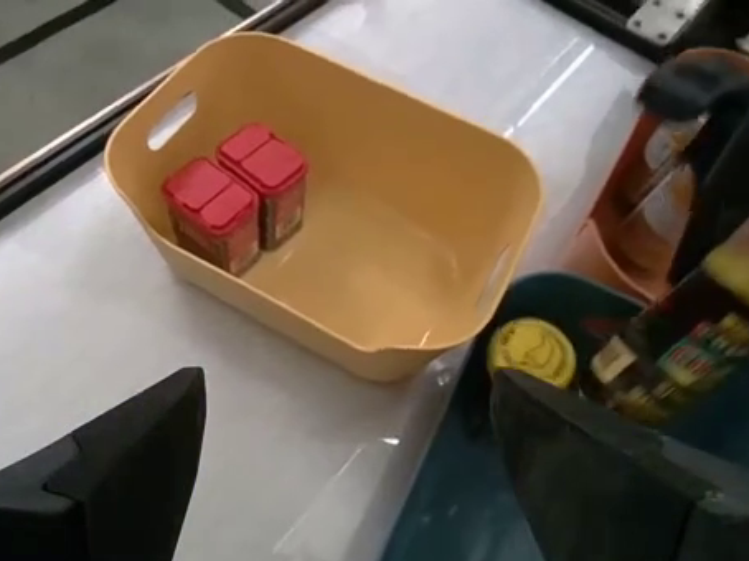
- fingertips to the yellow plastic bin seen at (x=380, y=287): 35.5 cm
- fingertips → the yellow-lidded jar: 25.4 cm
- distance from fingertips to the red boxy tin seen at (x=259, y=157): 33.5 cm
